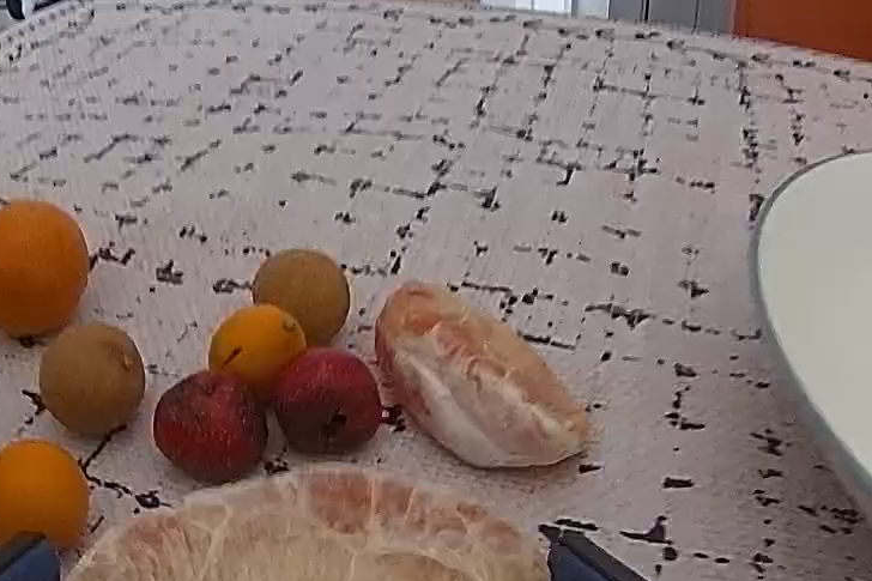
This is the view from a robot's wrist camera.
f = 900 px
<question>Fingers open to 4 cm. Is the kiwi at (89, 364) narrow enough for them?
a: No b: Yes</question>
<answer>b</answer>
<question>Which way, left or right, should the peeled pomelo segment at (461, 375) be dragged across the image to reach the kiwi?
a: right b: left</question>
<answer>b</answer>
